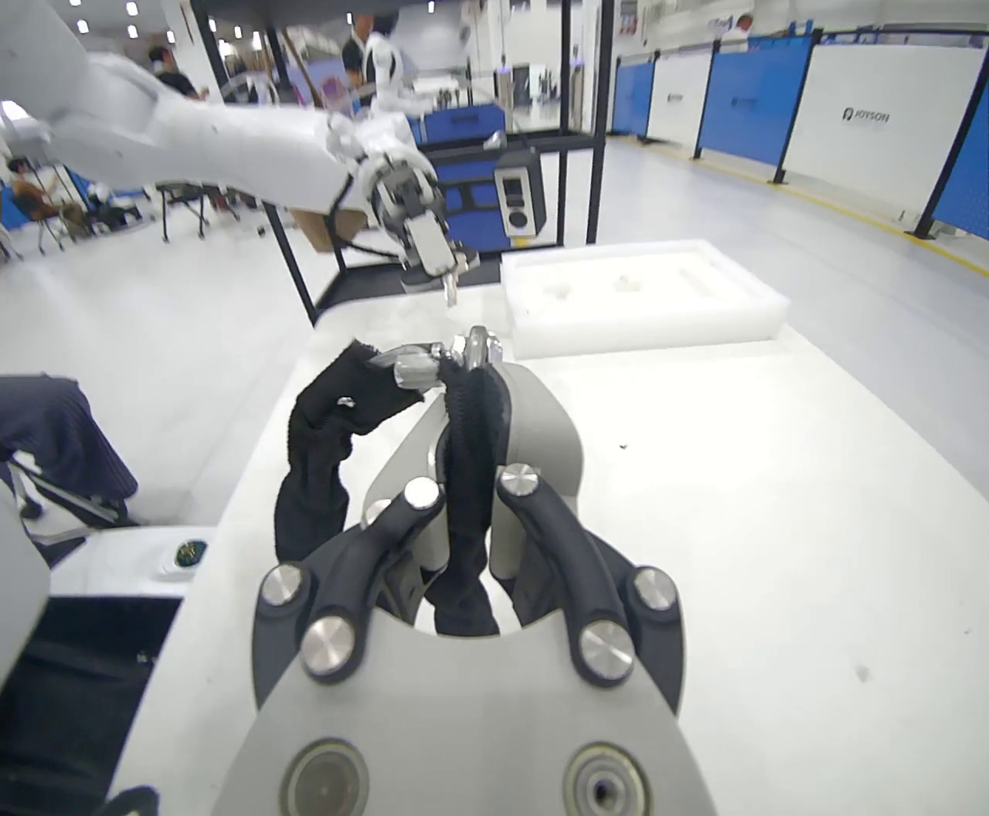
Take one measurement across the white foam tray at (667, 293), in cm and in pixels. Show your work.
Actual size ≈ 29.7 cm
Opposite edges: (508, 306), (768, 286)
Size in the image = √((768 - 508)² + (306 - 286)²) = 261 px
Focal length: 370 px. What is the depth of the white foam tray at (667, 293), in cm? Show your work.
Distance from the camera = focal length · actual size / size in the image = 370 · 29.7 / 261 = 42.1 cm
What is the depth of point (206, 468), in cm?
115.0
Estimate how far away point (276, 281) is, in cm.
224.9
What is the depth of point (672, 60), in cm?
360.9
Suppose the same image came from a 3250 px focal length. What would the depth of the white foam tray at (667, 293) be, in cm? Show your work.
Distance from the camera = focal length · actual size / size in the image = 3250 · 29.7 / 261 = 369.8 cm
